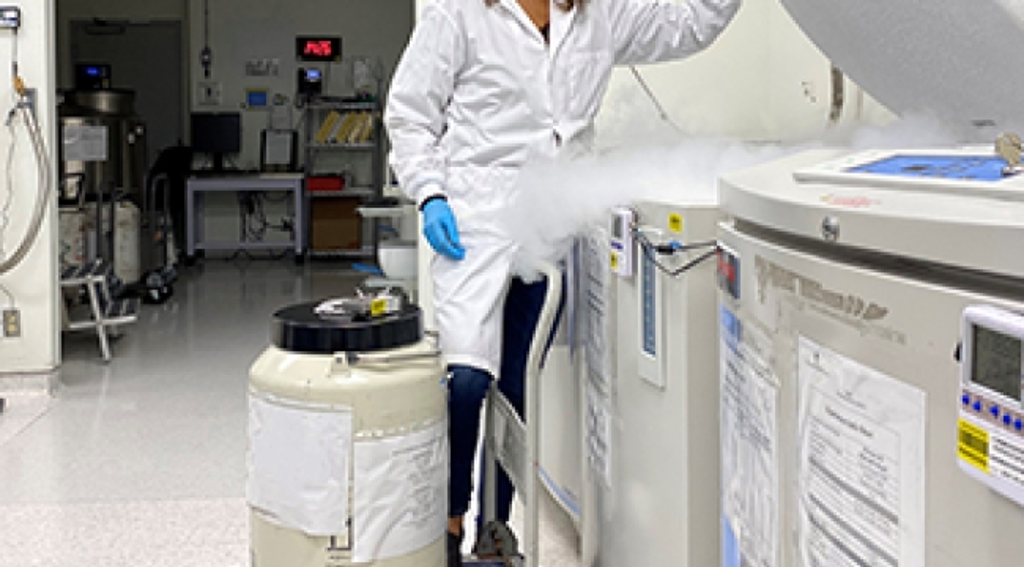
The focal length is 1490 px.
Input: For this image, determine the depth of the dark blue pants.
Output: 14.0 feet
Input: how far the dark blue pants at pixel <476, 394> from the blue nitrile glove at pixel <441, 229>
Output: 1.6 feet
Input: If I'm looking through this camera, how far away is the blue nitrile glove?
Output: 14.0 feet
